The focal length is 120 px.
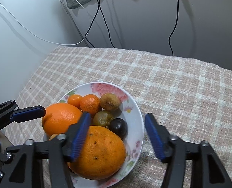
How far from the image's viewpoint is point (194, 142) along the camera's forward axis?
12.6cm

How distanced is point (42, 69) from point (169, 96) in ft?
1.45

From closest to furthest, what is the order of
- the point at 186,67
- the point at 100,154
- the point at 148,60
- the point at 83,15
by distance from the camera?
the point at 100,154, the point at 186,67, the point at 148,60, the point at 83,15

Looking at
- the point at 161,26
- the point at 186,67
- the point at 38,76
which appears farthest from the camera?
the point at 38,76

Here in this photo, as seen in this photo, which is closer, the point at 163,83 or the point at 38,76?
the point at 163,83

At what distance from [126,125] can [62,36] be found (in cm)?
52.7

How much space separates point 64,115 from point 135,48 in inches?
16.09

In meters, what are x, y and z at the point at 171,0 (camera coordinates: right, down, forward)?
(0.153, -0.250, 0.206)

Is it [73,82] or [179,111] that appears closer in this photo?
[179,111]

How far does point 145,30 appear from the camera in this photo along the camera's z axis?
349 mm

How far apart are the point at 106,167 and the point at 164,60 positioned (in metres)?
0.21

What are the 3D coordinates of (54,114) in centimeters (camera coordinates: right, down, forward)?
(-8.6, 3.0, 14.4)

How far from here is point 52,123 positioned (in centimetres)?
14.0

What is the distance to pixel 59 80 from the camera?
0.30m

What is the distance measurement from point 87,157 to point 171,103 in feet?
0.48

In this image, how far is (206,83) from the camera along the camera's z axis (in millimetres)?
160

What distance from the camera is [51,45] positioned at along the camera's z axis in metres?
0.44

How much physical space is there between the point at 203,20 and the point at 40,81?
55.4cm

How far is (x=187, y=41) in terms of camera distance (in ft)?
0.97

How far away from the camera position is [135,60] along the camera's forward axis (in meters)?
0.24

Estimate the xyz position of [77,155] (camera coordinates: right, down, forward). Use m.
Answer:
(-0.028, 0.046, 0.074)

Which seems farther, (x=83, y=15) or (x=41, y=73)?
(x=83, y=15)

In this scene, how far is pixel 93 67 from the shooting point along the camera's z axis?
0.28 meters
